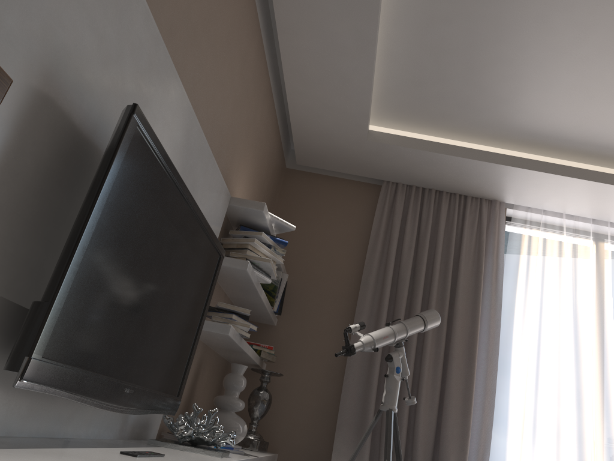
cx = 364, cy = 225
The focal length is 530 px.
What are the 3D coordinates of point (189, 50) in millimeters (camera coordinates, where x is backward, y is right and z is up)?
(-2016, -669, 669)

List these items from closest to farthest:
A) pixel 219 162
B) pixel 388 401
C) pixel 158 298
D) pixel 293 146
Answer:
pixel 158 298
pixel 219 162
pixel 388 401
pixel 293 146

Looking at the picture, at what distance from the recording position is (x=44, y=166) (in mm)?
1224

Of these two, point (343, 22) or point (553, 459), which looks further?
point (553, 459)

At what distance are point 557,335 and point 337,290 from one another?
64.5 inches

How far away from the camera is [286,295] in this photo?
3.93 m

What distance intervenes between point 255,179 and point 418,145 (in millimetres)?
1170

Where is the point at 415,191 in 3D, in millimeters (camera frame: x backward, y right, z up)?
(-4234, 408, 268)

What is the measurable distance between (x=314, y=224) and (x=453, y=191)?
1.13 meters

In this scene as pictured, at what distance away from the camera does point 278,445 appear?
139 inches

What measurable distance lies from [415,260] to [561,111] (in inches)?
58.1

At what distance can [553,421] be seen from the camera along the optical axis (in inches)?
143

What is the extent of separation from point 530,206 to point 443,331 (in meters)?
1.27

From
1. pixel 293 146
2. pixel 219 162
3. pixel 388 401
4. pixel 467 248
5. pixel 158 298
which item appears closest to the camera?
pixel 158 298

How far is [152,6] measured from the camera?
5.49 feet

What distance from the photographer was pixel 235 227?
305 cm

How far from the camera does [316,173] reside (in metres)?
4.34

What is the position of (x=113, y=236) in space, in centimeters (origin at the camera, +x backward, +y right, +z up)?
(-133, -63, -3)

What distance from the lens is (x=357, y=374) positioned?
363 centimetres

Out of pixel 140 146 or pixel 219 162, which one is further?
pixel 219 162

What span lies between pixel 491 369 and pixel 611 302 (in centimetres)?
108

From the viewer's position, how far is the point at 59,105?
1240mm

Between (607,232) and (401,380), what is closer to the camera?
(401,380)
